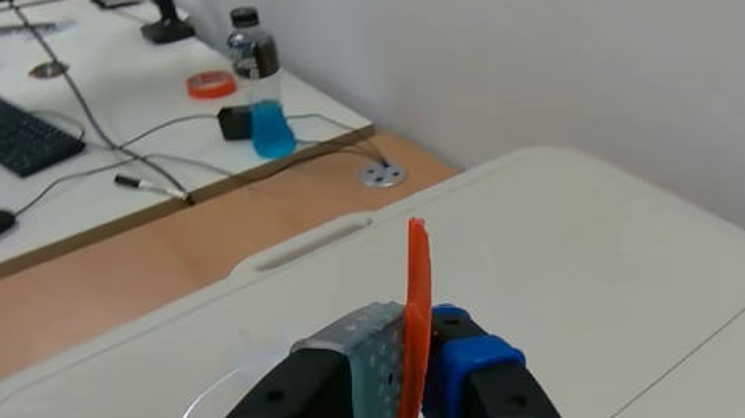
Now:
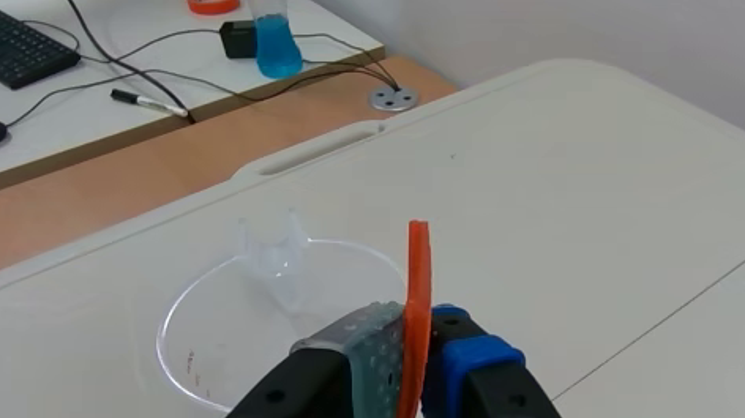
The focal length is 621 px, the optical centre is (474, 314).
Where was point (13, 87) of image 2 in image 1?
[21, 176]
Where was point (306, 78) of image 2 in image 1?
[300, 158]
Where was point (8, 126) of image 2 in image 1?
[17, 215]
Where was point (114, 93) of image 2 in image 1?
[117, 179]
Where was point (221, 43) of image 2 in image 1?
[219, 127]
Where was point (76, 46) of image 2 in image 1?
[81, 134]
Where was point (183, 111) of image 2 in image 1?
[183, 194]
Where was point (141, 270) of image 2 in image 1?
[150, 368]
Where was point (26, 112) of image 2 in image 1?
[33, 200]
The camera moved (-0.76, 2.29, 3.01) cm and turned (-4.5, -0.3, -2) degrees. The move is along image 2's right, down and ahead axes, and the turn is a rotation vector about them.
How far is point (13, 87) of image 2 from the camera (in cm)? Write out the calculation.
Same point in image 1: (21, 176)
Lens distortion: too large to triangulate
Depth by eye ≈ 92.1 cm
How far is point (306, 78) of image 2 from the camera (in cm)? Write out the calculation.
Same point in image 1: (300, 158)
Lens distortion: small
Corrected for the turn = (300, 158) rotated by (4.5, 0.3, 2) degrees = (306, 99)
Disparity in y = 99 − 78 = 21 px
Pixels from centre = 99 − 314 = -215 px
Depth = (focal length × move down − pixels from centre × move ahead) ÷ disparity = (621 × 2.29 − (-215) × 3.01) ÷ 21 = (1422.09 − (-647.15)) ÷ 21 = 2069.24 ÷ 21 = 98.5 cm
